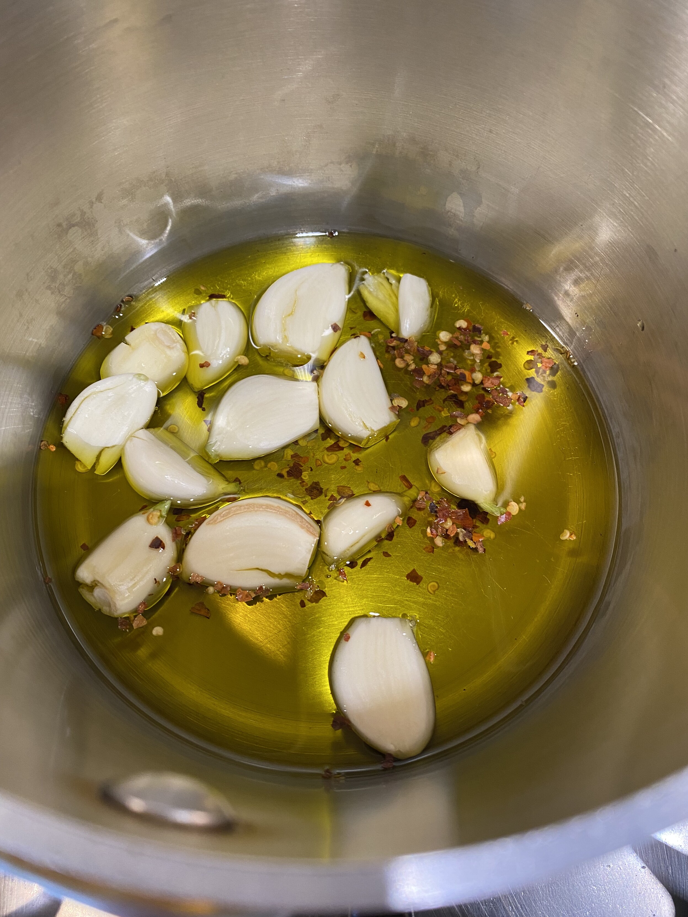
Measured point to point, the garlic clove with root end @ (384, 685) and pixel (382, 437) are 5.7 cm apart.
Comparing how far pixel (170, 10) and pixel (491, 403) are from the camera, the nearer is pixel (170, 10).
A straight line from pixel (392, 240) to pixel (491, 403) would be 5.4 cm long.
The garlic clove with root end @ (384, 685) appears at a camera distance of 15.5 cm.
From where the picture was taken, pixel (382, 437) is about 17.6 cm away.
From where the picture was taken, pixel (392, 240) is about 19.9 cm away.
